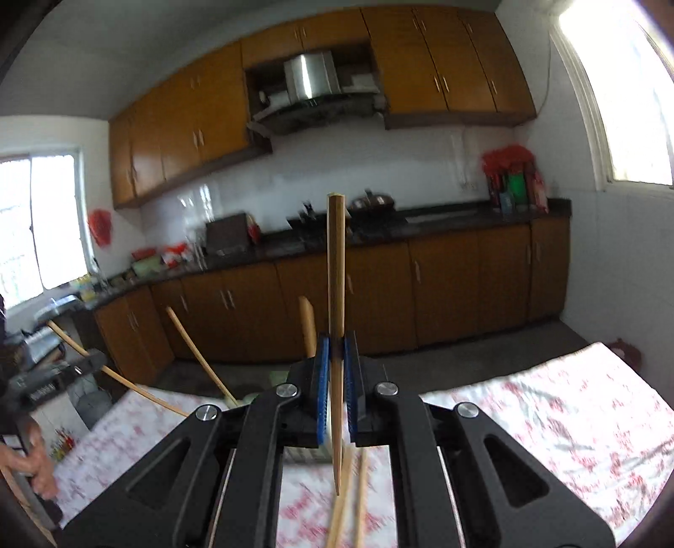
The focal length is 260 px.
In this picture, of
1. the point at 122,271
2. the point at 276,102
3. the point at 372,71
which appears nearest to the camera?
the point at 372,71

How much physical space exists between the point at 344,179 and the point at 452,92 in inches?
40.13

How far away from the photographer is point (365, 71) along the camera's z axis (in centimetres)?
157.6

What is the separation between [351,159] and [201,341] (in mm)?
1761

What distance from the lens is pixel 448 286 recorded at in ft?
4.554

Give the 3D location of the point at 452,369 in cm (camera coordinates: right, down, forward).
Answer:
(66.0, 54.7, 130.4)

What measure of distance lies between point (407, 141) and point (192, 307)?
1.978 m

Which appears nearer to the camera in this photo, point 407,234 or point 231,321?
point 407,234

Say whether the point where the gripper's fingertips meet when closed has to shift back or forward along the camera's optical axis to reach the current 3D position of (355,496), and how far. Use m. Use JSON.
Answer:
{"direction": "forward", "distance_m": 0.118}

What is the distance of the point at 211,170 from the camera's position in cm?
181.0

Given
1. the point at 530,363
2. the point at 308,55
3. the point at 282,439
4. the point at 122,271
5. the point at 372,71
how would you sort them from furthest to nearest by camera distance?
the point at 122,271 → the point at 372,71 → the point at 308,55 → the point at 530,363 → the point at 282,439

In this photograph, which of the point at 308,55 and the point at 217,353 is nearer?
the point at 308,55

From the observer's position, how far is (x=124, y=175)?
5.399 feet

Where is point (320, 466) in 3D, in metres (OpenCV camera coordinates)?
(-0.023, 0.286, 0.308)

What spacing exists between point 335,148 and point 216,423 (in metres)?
1.990

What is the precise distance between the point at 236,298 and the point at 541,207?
2.065 meters

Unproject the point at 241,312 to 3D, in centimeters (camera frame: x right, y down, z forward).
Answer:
(-61.1, 24.9, 158.5)

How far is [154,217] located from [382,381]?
9.363ft

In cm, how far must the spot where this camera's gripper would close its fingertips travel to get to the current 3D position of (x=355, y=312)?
138.5

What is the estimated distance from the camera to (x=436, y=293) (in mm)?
1410

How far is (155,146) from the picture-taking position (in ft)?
5.086

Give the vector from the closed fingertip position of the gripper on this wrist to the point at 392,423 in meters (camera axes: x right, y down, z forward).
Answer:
(0.015, 0.008, -0.062)

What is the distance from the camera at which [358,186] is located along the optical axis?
6.066ft

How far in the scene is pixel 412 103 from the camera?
130.7 cm

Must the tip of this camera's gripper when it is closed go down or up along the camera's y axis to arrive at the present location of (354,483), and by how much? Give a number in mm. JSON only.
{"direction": "down", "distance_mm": 251}

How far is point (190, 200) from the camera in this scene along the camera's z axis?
80.58 inches

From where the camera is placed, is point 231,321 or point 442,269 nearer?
point 442,269
